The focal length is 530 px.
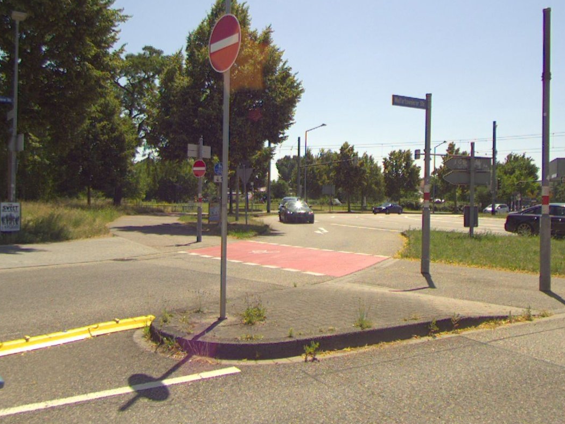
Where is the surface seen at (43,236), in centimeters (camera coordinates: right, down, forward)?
(-754, 75, 1624)

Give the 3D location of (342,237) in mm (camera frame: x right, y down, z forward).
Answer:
(2102, 894, 19322)

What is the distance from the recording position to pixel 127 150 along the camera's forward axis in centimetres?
3625

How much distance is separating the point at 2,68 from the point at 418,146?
45.7 metres

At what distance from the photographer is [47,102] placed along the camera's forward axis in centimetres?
1956

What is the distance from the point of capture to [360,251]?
14387mm

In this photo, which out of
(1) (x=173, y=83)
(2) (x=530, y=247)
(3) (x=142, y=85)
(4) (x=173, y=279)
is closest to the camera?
(4) (x=173, y=279)

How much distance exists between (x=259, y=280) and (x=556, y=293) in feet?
15.3

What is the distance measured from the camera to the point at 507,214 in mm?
23760

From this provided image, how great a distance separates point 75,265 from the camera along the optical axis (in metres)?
10.6

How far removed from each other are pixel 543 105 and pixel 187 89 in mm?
18789

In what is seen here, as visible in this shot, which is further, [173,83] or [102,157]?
[102,157]

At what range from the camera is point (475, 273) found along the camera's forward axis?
1072 cm

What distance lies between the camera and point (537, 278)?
1010cm

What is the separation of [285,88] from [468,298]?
812 inches

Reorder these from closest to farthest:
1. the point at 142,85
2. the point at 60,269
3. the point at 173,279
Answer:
the point at 173,279 → the point at 60,269 → the point at 142,85

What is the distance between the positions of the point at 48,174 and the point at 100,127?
26.6 feet

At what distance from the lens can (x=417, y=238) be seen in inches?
616

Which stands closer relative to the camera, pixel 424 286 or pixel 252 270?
pixel 424 286

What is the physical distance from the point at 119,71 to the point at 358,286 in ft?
52.8

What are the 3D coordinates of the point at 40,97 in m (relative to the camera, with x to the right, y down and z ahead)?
(-8.61, -3.89, 18.14)

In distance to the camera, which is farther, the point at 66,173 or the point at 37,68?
the point at 66,173

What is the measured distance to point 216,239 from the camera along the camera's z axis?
18090mm
